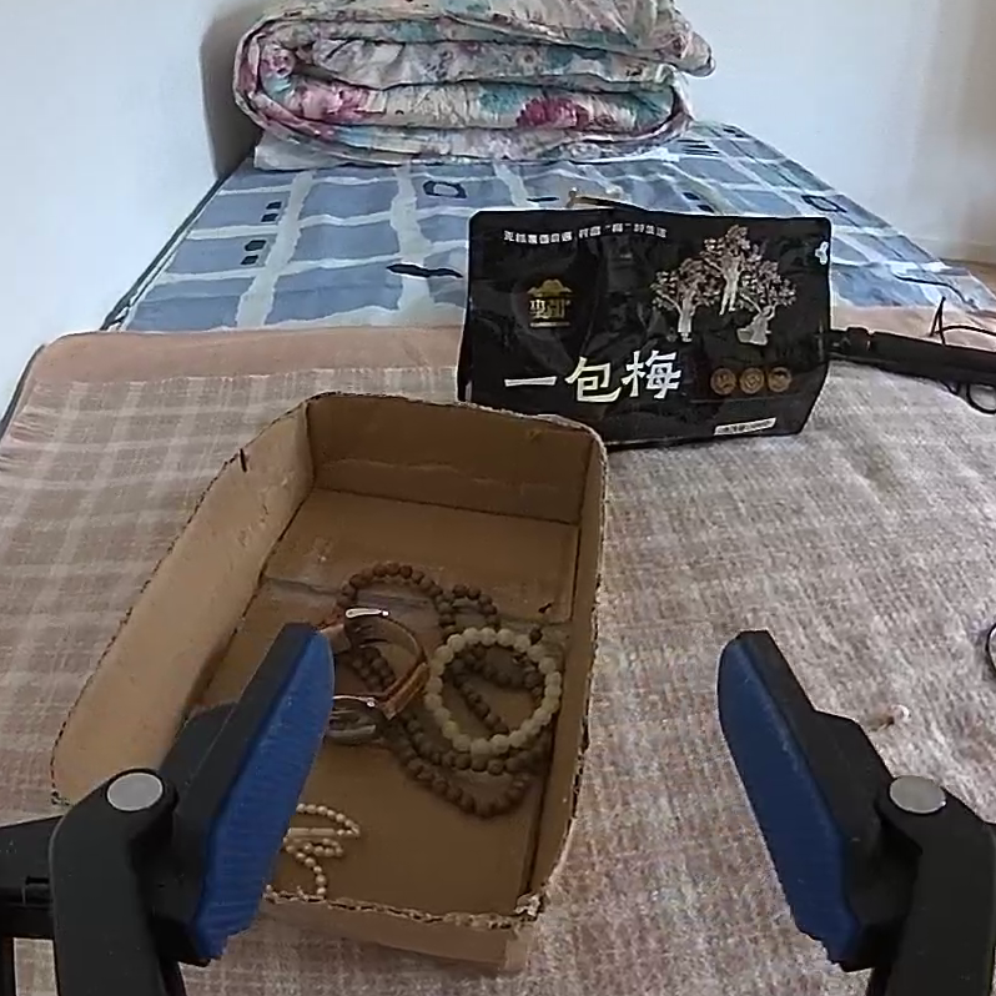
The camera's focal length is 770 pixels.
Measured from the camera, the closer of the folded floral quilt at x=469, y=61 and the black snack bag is the black snack bag.
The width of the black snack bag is 14.3 cm.
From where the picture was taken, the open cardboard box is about 41.0 cm away.
